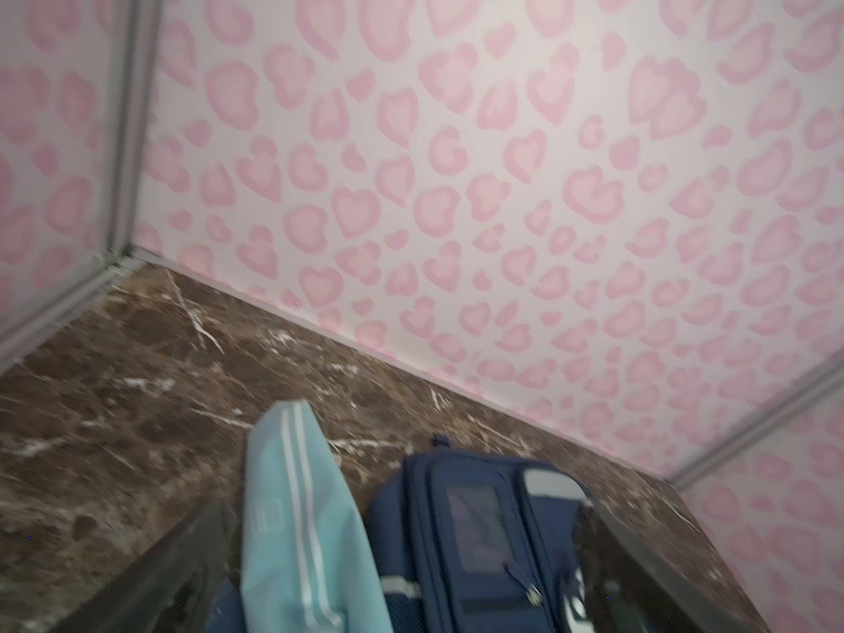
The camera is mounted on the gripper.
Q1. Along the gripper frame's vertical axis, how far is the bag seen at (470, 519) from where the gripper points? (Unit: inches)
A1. The gripper's vertical error to the bag seen at (470, 519), expressed in its own frame, is 10.6 inches down.

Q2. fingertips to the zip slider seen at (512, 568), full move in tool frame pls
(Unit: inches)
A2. Move 4.9 inches right, 11.7 inches down and 6.1 inches forward.

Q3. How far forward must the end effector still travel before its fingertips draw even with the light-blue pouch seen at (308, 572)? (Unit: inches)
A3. The light-blue pouch seen at (308, 572): 4.3 inches.

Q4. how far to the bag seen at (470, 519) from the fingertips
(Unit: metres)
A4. Looks like 0.340 metres.

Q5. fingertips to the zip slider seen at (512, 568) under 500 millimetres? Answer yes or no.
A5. yes

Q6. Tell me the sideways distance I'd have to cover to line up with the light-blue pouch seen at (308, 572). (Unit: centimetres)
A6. It's 6.9 centimetres left.

